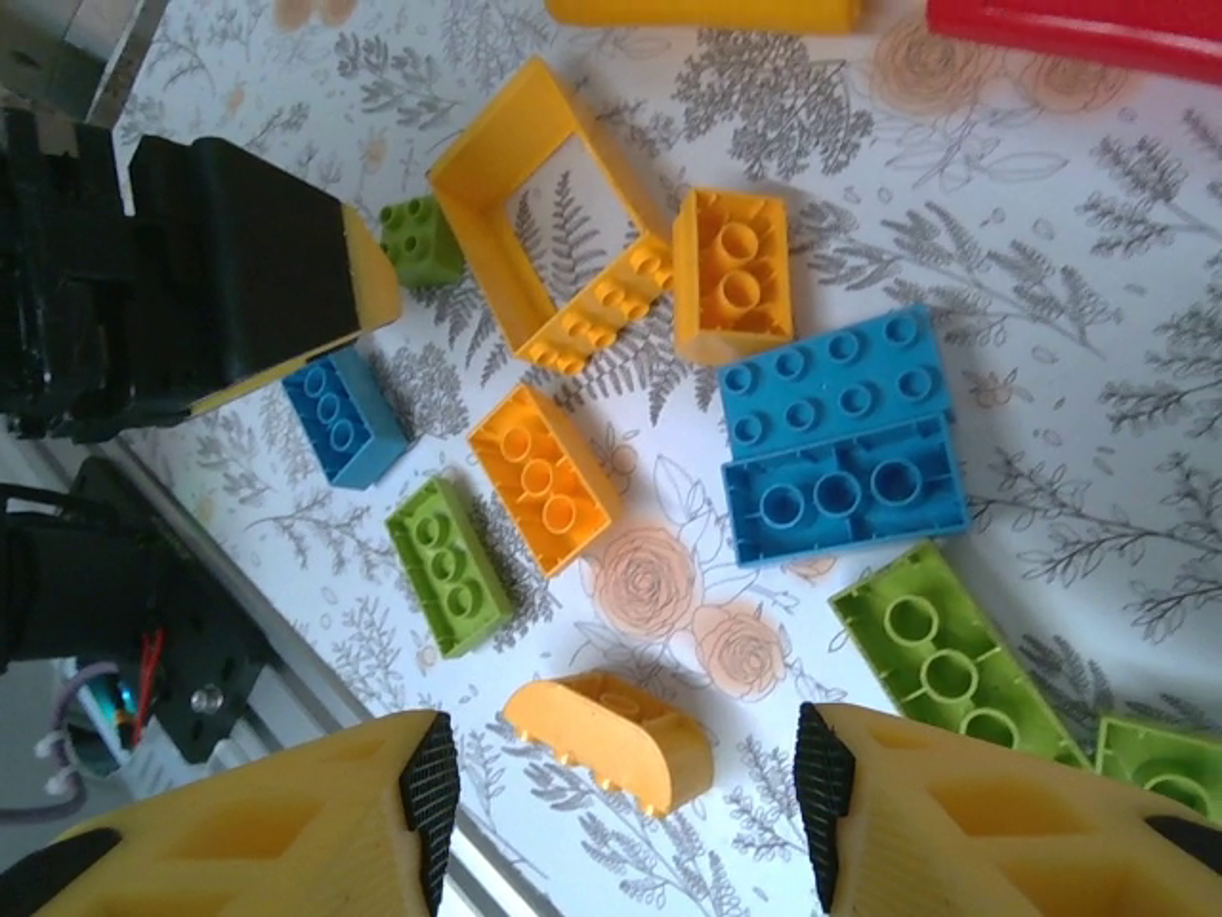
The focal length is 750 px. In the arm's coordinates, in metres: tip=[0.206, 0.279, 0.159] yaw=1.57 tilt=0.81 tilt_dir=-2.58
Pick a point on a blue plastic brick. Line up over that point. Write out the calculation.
Blue plastic brick: pixel (358, 440)
Spot straight below the gripper: (866, 673)
Error right in the image ≈ -0.192 m
Error up in the image ≈ 0.092 m
Image right, in the arm's axes = (cos(yaw), sin(yaw)) = (cos(1.57), sin(1.57)) = (0.001, 1.000)
Image up, in the arm's axes = (-sin(yaw), cos(yaw)) = (-1.000, 0.001)
Move = error right × image right + error up × image up = -0.192 × (0.001, 1.000) + 0.092 × (-1.000, 0.001) = (-0.092, -0.192) m
Goal = tip + move = (0.206, 0.279) + (-0.092, -0.192) = (0.114, 0.087) m
Distance to move = √((-0.092)² + (-0.192)²) = 0.213 m
Lined up already (within 0.02 m)? 0.213 ≥ 0.02, so no
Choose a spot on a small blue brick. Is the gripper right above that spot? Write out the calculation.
Small blue brick: pixel (884, 486)
Spot straight below the gripper: (866, 673)
Error right in the image ≈ 0.014 m
Error up in the image ≈ 0.051 m
Image right, in the arm's axes = (cos(yaw), sin(yaw)) = (cos(1.57), sin(1.57)) = (0.001, 1.000)
Image up, in the arm's axes = (-sin(yaw), cos(yaw)) = (-1.000, 0.001)
Move = error right × image right + error up × image up = 0.014 × (0.001, 1.000) + 0.051 × (-1.000, 0.001) = (-0.051, 0.014) m
Goal = tip + move = (0.206, 0.279) + (-0.051, 0.014) = (0.155, 0.293) m
Distance to move = √((-0.051)² + 0.014²) = 0.053 m
Lined up (within 0.02 m)? 0.053 ≥ 0.02, so no
